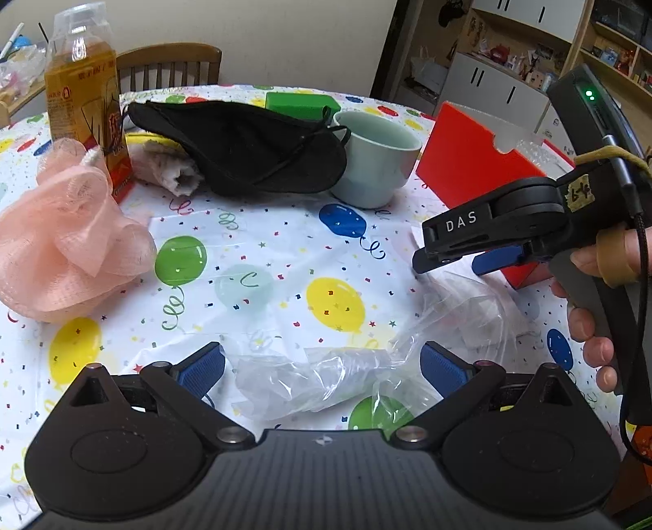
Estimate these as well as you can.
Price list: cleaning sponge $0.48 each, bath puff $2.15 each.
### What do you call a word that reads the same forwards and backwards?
It is called a palindrome.

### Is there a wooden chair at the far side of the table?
Yes, a wooden chair back shows at the far side of the table.

### If I drew a straight line from the black mask seen at (253, 150) to the balloon tablecloth seen at (261, 261), how long would it be?
I'd say 107 mm.

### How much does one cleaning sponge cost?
One cleaning sponge costs $0.48.

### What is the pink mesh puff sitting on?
The pink mesh puff is on the tablecloth.

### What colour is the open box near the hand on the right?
The open box is red.

